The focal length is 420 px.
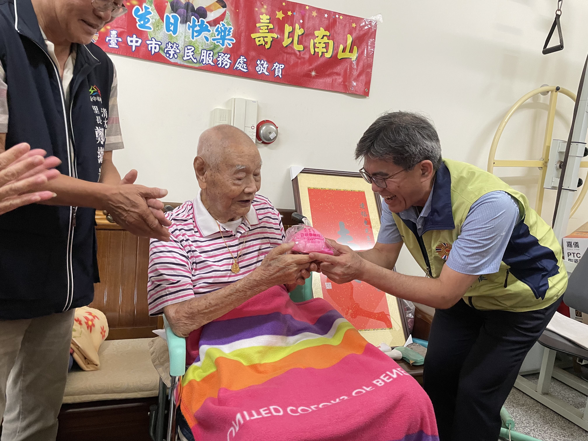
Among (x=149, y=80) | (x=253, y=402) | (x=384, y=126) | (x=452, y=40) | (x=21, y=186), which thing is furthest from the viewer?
(x=452, y=40)

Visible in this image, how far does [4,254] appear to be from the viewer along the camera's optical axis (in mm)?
1144

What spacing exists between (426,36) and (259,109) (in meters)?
1.40

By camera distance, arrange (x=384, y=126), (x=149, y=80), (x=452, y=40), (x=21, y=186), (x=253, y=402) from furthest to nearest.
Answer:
(x=452, y=40), (x=149, y=80), (x=384, y=126), (x=253, y=402), (x=21, y=186)

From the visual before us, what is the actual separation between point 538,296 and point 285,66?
78.9 inches

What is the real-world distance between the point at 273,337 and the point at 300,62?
77.8 inches

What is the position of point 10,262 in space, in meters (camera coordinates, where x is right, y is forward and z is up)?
(-0.78, 1.15, -0.12)

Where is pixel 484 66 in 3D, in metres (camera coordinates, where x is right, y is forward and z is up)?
(1.50, 3.30, 1.21)

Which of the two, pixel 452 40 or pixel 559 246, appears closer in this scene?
pixel 559 246

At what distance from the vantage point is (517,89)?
136 inches

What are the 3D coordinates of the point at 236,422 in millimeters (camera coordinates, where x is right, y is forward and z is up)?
(-144, 1047, -505)

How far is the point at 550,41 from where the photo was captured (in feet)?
11.6

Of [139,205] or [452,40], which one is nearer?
[139,205]

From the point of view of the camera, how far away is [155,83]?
2.48 meters

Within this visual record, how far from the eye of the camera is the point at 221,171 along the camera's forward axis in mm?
1545

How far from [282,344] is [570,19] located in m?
3.81

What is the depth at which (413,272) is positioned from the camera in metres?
3.27

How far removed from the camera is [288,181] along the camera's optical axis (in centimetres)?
288

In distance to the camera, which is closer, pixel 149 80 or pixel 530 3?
pixel 149 80

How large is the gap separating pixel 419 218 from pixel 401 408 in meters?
0.67

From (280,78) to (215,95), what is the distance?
17.6 inches

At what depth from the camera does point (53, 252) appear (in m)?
1.23

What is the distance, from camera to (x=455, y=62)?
10.5 ft
